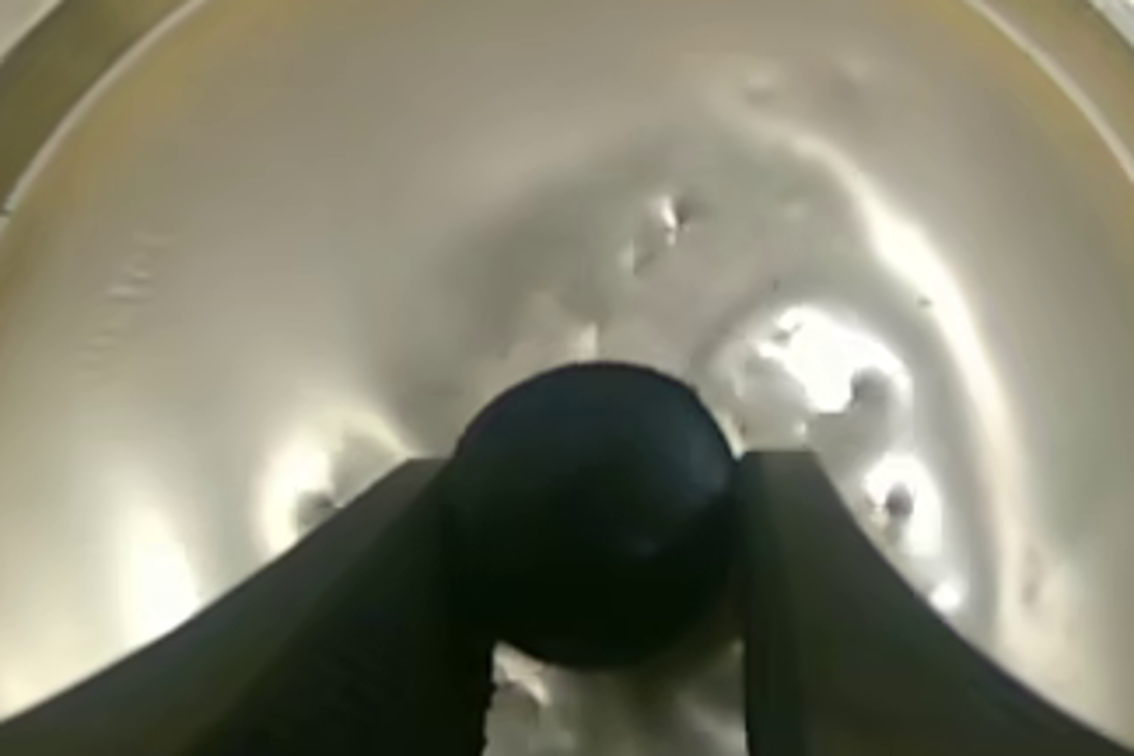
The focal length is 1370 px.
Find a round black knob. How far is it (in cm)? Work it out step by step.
Position in the image: (586, 488)
Opposite edges: (588, 365), (588, 666)
Size in the image = 666 - 365 = 301 px
Real size ≈ 2.7 cm
Depth = focal length * real size / size in the image = 1370 * 2.7 / 301 = 12.3 cm
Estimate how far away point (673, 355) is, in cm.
14.3
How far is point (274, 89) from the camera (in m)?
0.144
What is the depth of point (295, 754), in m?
0.084
